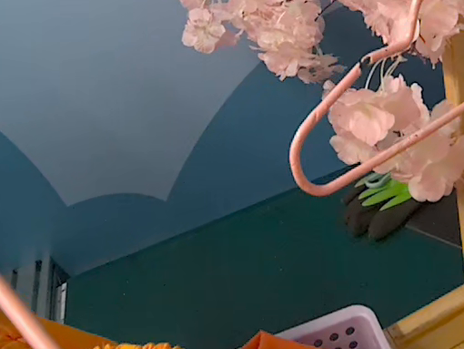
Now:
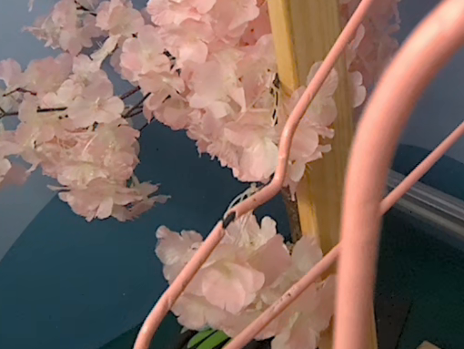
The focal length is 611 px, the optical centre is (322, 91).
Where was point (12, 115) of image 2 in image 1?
out of view
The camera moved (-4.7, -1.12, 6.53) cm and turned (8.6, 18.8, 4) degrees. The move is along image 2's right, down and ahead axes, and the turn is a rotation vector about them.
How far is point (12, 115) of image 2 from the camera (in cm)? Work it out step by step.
In image 1: out of view, so can't triangulate
Depth ≈ 55.8 cm
